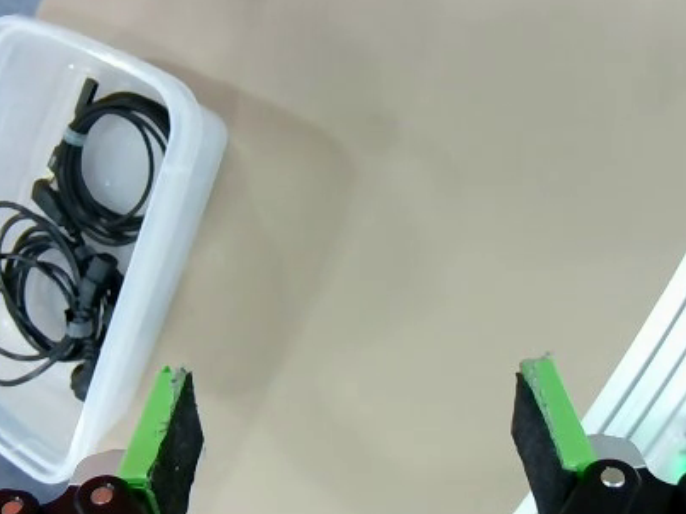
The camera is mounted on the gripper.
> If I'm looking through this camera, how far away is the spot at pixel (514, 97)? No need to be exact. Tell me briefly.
I'd say 43 cm.
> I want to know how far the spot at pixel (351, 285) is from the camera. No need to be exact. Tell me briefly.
Estimated at 47 cm.
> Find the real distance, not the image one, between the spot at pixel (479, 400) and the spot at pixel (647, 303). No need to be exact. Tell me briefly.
About 15 cm, straight-line.
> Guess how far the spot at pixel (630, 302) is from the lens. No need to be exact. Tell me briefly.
Somewhere near 43 cm.
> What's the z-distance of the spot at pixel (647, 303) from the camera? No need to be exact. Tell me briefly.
Depth: 42 cm.
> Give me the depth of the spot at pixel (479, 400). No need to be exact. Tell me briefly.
46 cm, roughly.
